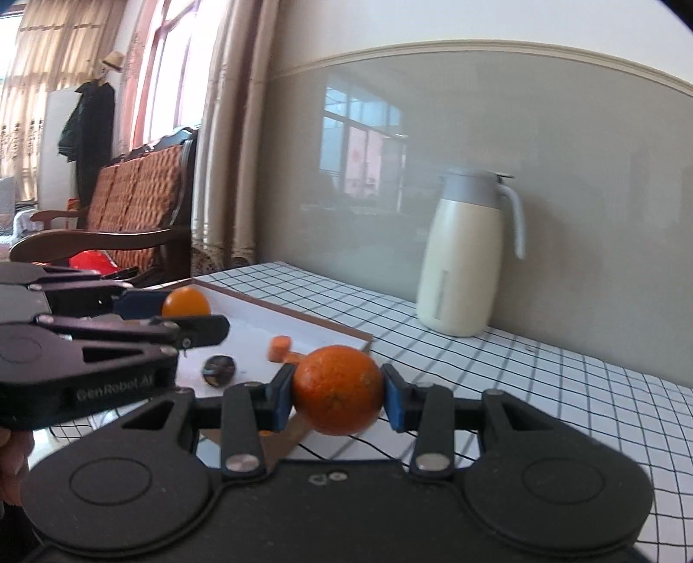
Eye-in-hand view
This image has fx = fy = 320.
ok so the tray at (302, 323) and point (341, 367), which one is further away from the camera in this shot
It would be the tray at (302, 323).
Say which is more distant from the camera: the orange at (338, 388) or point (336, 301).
Point (336, 301) lies farther out.
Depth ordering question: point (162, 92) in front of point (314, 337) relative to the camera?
No
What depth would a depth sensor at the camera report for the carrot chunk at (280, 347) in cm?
Somewhere near 38.4cm.
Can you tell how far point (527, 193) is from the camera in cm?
Close to 48.7cm.
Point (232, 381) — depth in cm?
Approximately 33.9cm.
